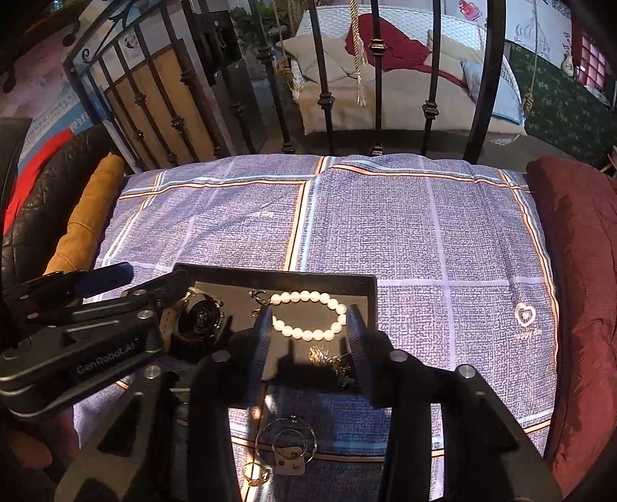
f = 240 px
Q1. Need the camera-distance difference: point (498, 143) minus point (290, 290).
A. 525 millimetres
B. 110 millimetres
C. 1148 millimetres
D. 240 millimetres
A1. A. 525 millimetres

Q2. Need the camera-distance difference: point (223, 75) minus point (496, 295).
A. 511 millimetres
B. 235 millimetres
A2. B. 235 millimetres

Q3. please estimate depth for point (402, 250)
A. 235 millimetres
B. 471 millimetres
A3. A. 235 millimetres

